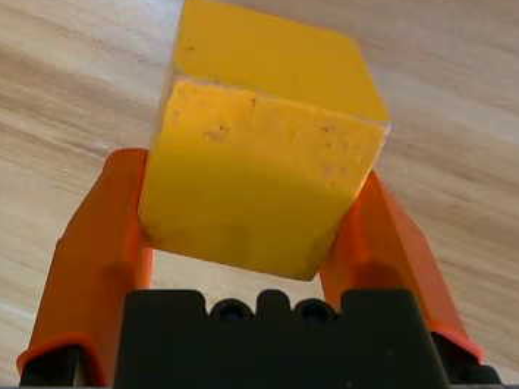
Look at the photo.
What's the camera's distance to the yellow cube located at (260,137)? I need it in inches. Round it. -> about 4 inches
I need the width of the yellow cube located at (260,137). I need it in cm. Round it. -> about 4 centimeters
